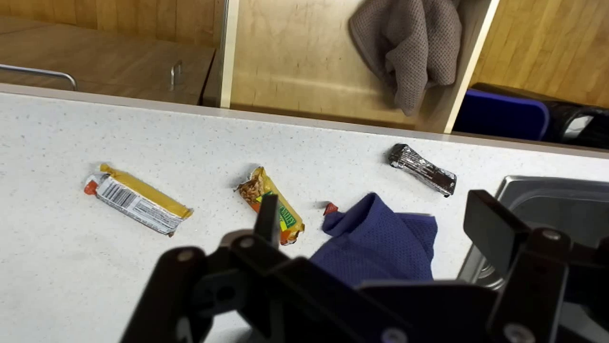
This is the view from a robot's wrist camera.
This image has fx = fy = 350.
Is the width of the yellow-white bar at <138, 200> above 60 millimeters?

Nope.

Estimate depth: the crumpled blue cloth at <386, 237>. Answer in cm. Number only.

50.1

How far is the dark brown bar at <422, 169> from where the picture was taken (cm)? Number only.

47.8

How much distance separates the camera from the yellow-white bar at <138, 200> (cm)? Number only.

42.1

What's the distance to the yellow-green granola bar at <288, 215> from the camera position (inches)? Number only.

18.6

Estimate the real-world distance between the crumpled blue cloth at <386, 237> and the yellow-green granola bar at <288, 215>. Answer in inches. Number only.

5.8

